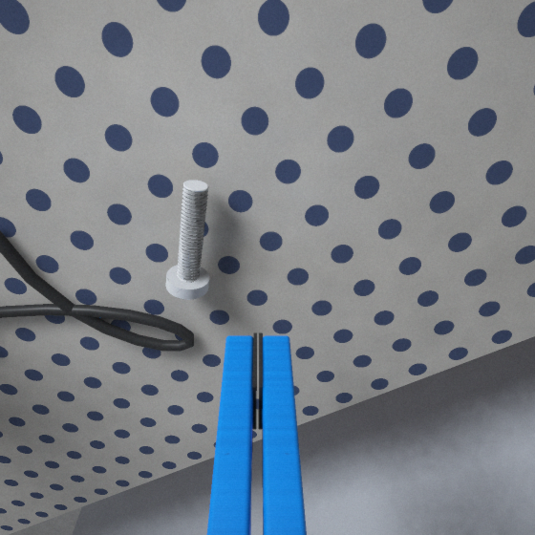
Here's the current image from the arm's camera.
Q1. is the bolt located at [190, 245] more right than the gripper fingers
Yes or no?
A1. no

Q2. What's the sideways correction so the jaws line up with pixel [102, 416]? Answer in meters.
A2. left by 0.101 meters

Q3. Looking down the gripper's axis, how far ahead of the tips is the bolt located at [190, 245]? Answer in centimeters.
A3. 3.4 centimeters

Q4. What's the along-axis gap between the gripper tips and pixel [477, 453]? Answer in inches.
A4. 3.5 inches

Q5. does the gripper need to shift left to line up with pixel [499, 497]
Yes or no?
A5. no

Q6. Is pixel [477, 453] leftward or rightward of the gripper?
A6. right

